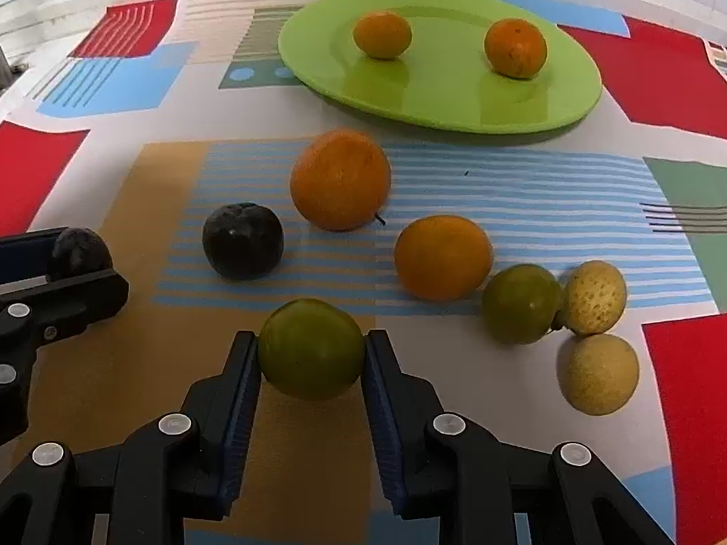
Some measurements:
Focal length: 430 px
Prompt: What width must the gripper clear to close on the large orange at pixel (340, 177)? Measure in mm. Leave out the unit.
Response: 37

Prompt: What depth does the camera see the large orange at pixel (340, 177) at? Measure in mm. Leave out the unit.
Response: 156

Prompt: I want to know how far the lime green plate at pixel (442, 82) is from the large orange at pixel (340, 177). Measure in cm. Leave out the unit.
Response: 13.4

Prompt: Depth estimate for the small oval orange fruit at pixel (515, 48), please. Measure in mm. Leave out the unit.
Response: 226

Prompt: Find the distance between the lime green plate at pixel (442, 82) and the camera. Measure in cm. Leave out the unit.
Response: 24.6

